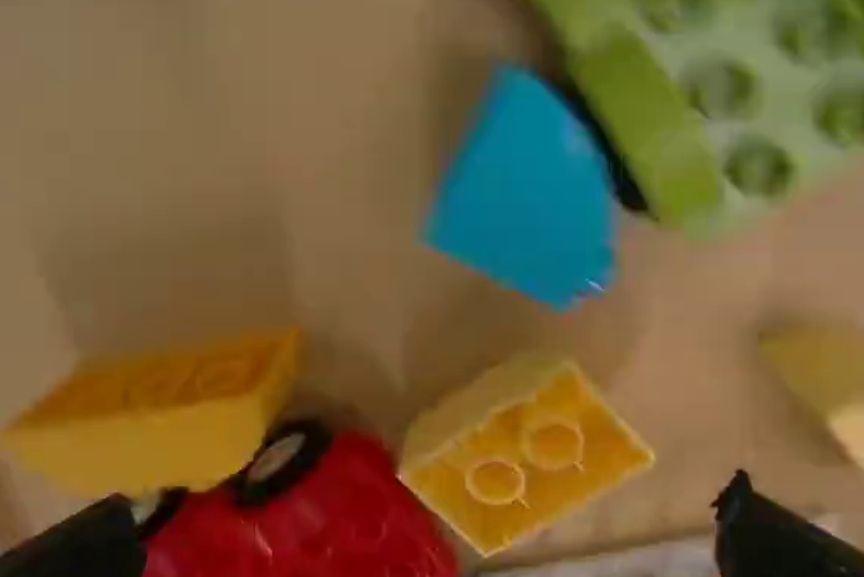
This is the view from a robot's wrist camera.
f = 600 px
I'm teleoperating. How do I nudge the gripper in its own frame to get to the blue block @ (521, 213), in cm?
1.5 cm right, 4.3 cm up and 2.6 cm forward to reach the blue block @ (521, 213).

Does the yellow block @ (134, 425) lie left or right of the jaws?
left

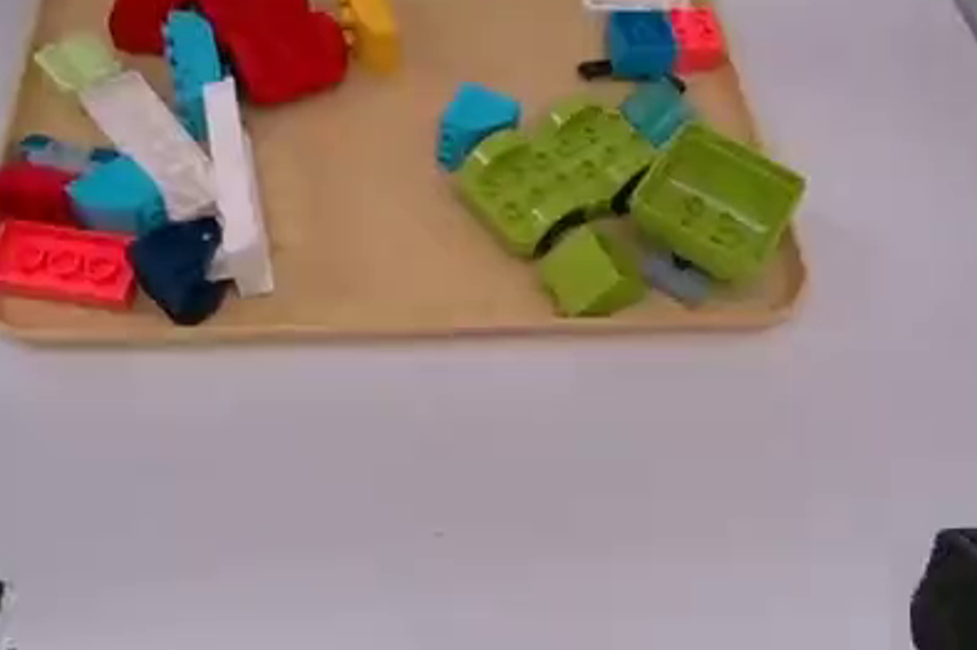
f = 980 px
Does the tan tray @ (380, 256) lie left or right of the jaws?
left

